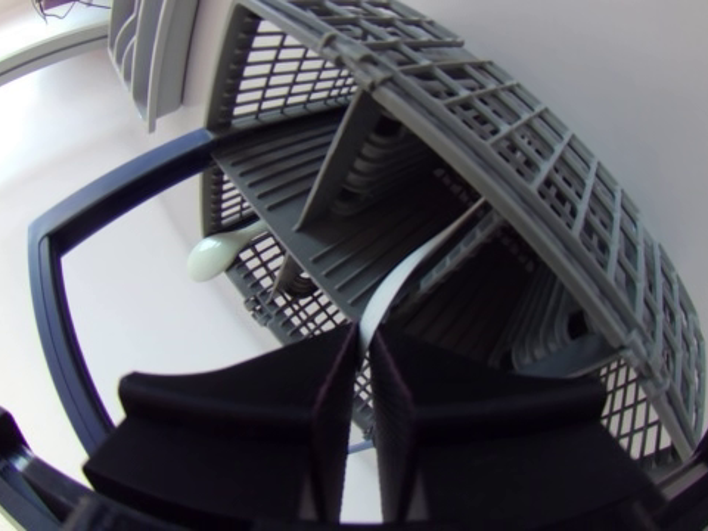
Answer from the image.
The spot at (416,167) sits 6.0 in from the camera.
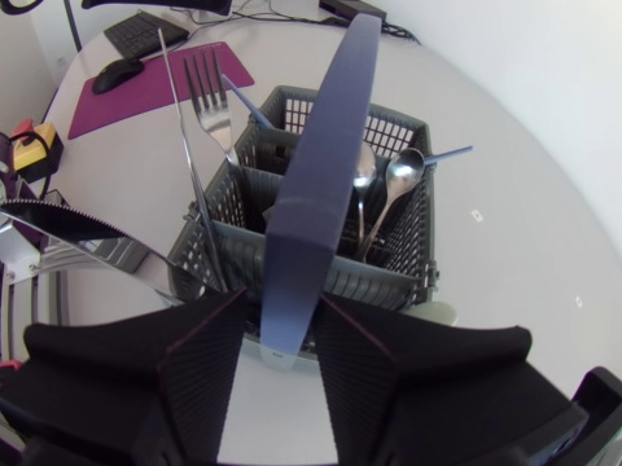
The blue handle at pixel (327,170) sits 3.1 in from the camera.
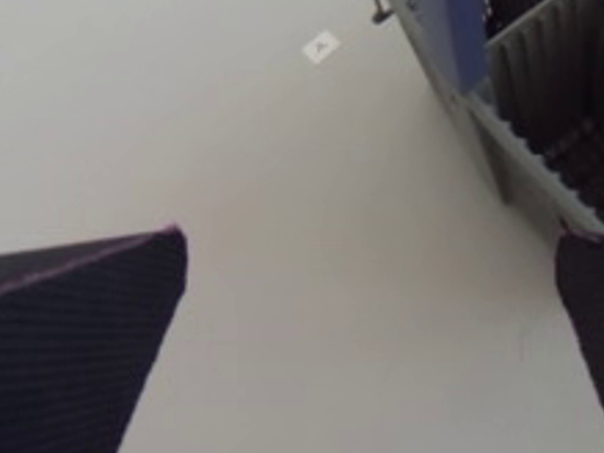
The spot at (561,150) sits 10.1 in from the camera.
